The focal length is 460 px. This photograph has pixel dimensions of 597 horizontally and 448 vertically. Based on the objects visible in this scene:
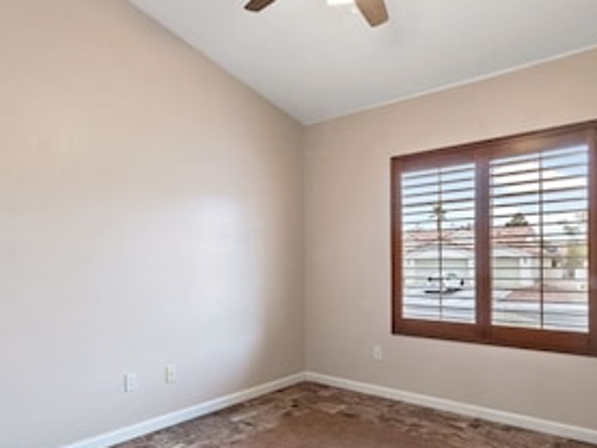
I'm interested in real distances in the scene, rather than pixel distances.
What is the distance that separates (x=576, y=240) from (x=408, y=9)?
1.92 m

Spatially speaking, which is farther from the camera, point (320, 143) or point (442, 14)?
point (320, 143)

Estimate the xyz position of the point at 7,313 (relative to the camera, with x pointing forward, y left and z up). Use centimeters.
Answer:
(267, 172, -55)

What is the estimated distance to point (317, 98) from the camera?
435 cm

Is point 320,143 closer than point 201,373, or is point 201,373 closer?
point 201,373

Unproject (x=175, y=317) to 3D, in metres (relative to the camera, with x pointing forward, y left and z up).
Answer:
(3.53, 0.96, -0.77)

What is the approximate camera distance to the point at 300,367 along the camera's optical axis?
15.1 ft

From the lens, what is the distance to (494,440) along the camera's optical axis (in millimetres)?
3034

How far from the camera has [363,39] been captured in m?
3.46

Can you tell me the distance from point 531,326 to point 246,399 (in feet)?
7.98

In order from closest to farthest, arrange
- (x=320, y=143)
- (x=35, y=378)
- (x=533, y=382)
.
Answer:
1. (x=35, y=378)
2. (x=533, y=382)
3. (x=320, y=143)

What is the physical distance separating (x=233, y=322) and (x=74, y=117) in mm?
2015

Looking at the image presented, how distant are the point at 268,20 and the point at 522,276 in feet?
8.61

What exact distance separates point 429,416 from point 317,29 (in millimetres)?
3078

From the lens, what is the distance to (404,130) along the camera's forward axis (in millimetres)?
4118

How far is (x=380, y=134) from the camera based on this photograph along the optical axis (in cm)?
427

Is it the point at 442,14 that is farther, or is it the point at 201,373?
the point at 201,373

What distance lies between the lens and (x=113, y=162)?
324cm

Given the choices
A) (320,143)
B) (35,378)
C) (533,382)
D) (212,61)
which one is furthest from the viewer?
(320,143)

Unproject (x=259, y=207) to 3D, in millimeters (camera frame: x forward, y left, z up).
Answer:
(4324, 361, 109)

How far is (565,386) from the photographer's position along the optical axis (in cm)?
310

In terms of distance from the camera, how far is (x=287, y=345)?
4.48 m

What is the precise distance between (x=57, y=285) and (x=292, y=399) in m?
2.22
